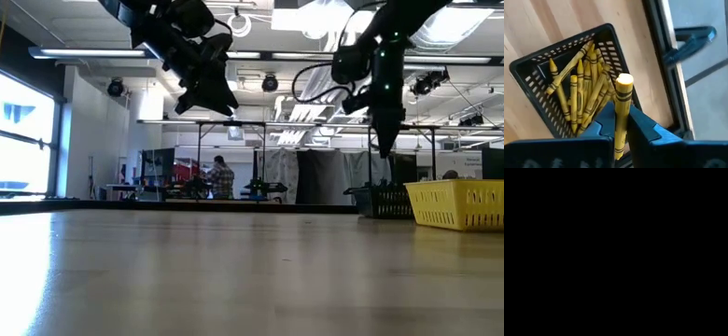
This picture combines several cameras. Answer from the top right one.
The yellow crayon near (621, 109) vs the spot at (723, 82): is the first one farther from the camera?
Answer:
no
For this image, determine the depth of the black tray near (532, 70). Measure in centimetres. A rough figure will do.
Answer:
The depth is 17 centimetres.
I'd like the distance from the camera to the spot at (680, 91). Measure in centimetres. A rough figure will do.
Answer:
27 centimetres.
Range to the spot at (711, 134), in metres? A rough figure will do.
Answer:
1.82 metres.
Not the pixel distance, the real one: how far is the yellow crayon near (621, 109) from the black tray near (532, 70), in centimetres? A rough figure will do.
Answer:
That's roughly 13 centimetres.
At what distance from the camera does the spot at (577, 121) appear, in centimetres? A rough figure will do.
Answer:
Maybe 22 centimetres.
